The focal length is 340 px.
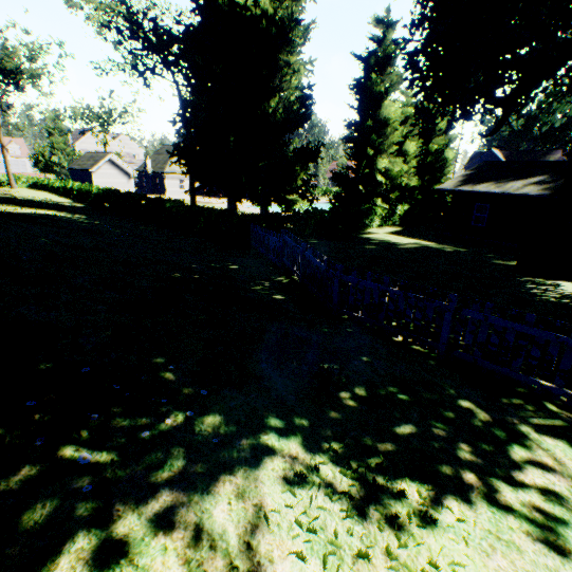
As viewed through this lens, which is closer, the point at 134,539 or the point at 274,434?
the point at 134,539

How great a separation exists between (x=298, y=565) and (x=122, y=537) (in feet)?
4.20

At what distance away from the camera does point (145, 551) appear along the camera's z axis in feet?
7.61

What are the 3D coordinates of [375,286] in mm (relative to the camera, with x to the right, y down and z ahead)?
(1859, 18, 6882)

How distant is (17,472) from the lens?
284cm

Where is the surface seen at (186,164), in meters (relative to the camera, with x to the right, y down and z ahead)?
(-8.57, -10.48, 30.15)

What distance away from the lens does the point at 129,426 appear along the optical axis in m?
3.47

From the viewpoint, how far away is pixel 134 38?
85.9 ft

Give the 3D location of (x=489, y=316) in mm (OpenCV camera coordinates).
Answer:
(3346, 517, 5416)

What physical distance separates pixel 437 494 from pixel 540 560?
34.4 inches

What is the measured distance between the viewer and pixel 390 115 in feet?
92.4

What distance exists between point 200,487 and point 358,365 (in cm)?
329

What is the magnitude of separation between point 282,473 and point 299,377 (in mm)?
1744

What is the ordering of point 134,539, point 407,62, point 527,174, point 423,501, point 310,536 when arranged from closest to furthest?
point 134,539 < point 310,536 < point 423,501 < point 407,62 < point 527,174

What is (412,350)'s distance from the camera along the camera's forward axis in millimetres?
6337

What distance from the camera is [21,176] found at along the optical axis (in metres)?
56.7

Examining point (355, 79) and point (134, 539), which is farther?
point (355, 79)

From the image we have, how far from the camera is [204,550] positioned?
2.39m

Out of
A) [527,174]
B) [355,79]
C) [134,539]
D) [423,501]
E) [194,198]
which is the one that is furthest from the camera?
[194,198]

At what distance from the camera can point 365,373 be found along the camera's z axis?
526cm

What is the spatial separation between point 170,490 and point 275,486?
0.89m

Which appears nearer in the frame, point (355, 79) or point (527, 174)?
point (527, 174)

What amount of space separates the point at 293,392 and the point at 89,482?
2366 mm
